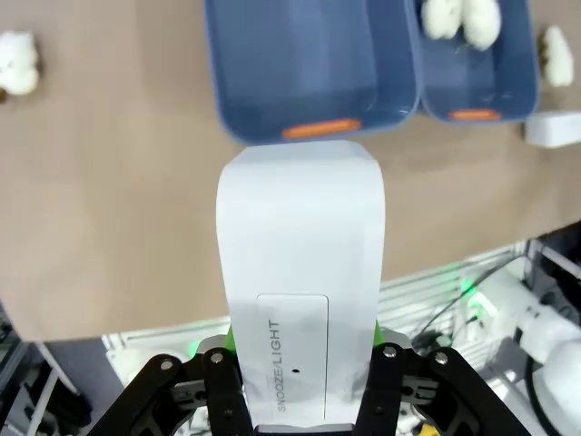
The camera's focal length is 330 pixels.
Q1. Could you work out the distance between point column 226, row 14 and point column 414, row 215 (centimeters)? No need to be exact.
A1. 37 cm

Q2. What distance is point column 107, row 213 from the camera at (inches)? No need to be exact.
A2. 15 in

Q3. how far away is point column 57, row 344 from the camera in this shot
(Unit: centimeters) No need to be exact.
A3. 143 cm

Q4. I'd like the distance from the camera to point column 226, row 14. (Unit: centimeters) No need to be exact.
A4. 32 cm

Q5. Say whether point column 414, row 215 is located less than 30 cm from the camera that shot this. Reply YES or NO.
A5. NO

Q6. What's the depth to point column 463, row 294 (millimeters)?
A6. 720 mm

